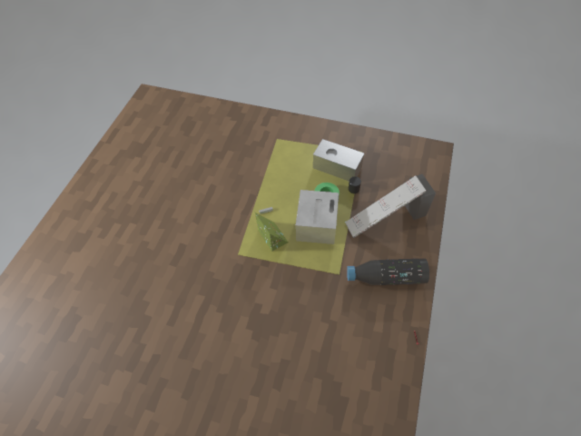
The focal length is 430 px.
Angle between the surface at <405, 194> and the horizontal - 31 deg
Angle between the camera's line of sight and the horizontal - 57 deg
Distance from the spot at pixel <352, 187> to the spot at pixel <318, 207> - 12.4 cm
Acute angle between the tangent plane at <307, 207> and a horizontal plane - 0 deg
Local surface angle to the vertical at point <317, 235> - 0 deg
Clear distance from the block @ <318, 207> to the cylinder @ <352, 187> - 5.9 cm
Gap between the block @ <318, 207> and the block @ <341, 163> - 8.9 cm
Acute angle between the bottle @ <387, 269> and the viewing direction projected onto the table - 89 deg
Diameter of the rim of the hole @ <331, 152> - 2.8 cm
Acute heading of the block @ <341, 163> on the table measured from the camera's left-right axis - 27 deg
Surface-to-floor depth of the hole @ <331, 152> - 0.8 cm
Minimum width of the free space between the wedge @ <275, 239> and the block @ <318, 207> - 1.7 cm
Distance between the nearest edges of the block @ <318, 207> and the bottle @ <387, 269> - 7.2 cm
